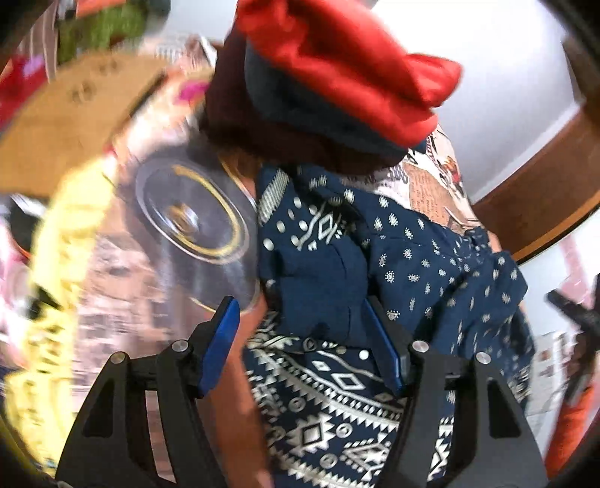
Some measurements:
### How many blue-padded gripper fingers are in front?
Two fingers

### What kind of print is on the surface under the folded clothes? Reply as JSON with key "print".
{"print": "newspaper-style print"}

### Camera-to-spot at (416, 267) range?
20.0 centimetres

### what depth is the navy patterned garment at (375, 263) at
20.2 centimetres

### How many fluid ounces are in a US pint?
There are 16 US fluid ounces in a US pint.

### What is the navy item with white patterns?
A piece of patterned clothing or fabric

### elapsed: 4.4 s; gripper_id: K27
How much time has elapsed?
4.4 s

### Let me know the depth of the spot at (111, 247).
13.3 centimetres

